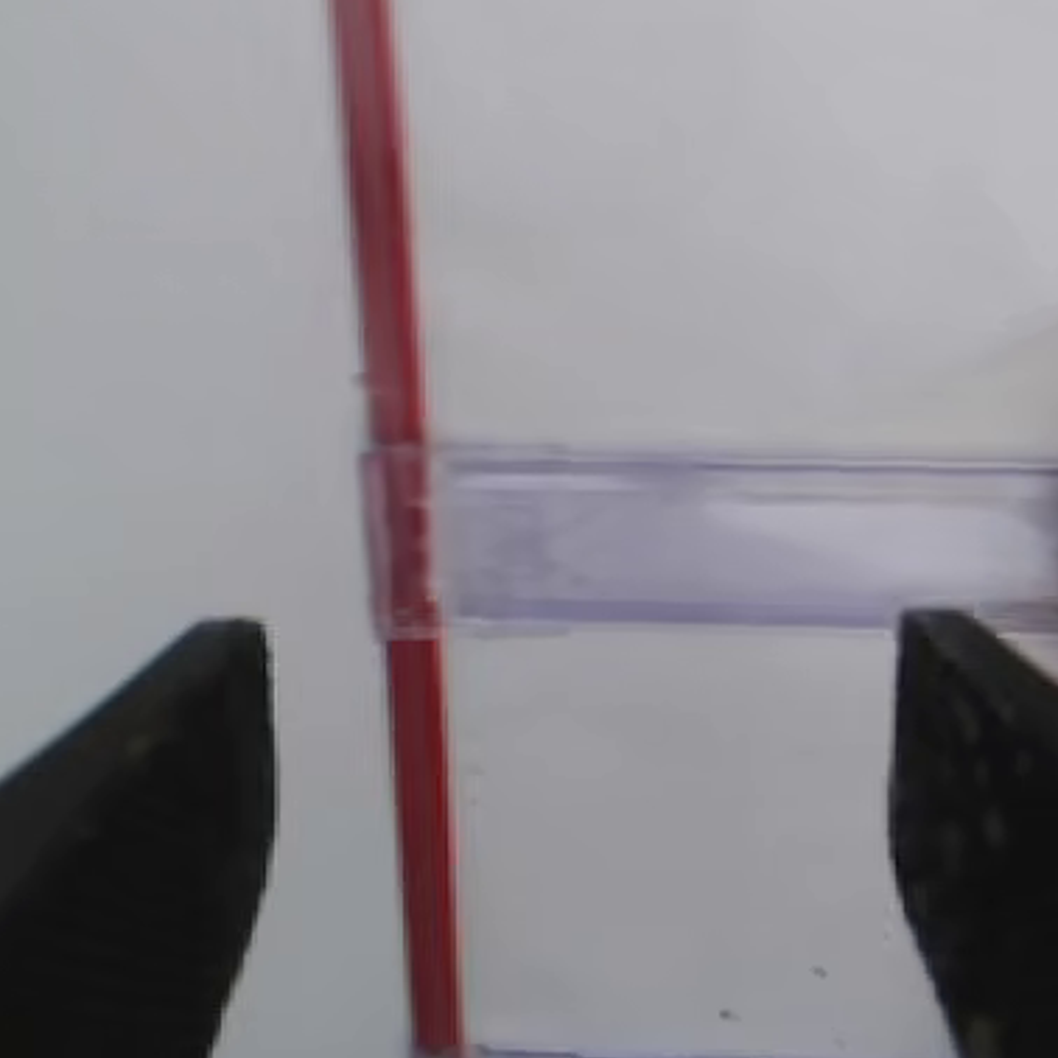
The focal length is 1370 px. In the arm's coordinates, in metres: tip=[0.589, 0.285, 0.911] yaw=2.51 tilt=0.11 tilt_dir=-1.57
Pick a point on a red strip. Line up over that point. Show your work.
Red strip: pixel (432, 953)
Spot straight below the gripper: (620, 345)
Offset right in the image ≈ -0.039 m
Offset up in the image ≈ -0.135 m
Image right, in the arm's axes = (cos(yaw), sin(yaw)) = (cos(2.51), sin(2.51)) = (-0.807, 0.590)
Image up, in the arm's axes = (-sin(yaw), cos(yaw)) = (-0.590, -0.807)
Move = offset right · image right + offset up · image up = -0.039 · (-0.807, 0.590) + (-0.135) · (-0.590, -0.807) = (0.111, 0.086) m
Goal = tip + move = (0.589, 0.285) + (0.111, 0.086) = (0.700, 0.371) m
Distance to move = √(0.111² + 0.086²) = 0.140 m
Lined up before moving (within 0.02 m)? 0.140 ≥ 0.02, so no
